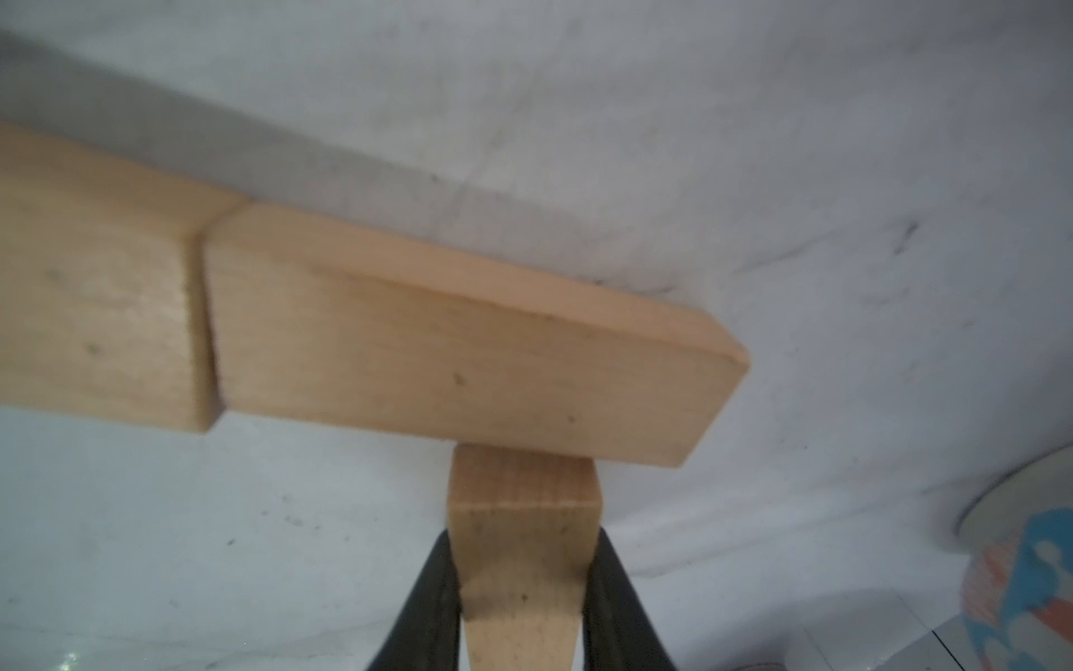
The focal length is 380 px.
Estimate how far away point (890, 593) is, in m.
0.15
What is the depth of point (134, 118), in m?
0.04
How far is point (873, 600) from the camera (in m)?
0.15
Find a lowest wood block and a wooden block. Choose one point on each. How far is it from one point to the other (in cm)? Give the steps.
Lowest wood block: at (374, 329), depth ≈ 4.8 cm
Wooden block: at (106, 350), depth ≈ 4.4 cm
Offset across the image ≈ 3.1 cm
Depth offset = 4.8 - 4.4 = 0.4 cm
Straight-line distance = √(offset across the image² + depth offset²) = √(3.1² + 0.4²) = 3.1 cm
